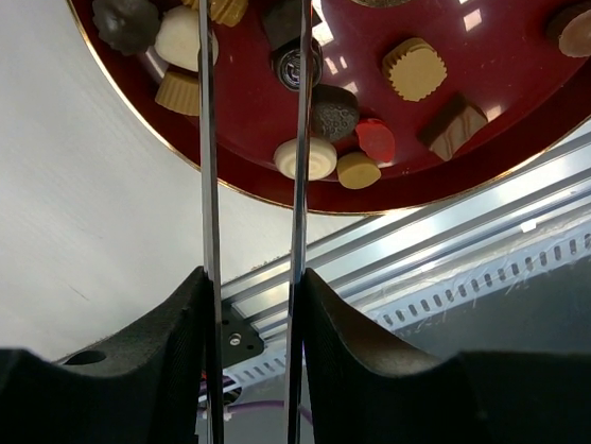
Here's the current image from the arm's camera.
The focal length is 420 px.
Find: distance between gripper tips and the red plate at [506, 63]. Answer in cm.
19.6cm
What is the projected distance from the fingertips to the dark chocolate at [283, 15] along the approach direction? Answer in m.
0.119m
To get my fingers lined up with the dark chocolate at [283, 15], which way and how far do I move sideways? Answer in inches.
Right by 0.6in
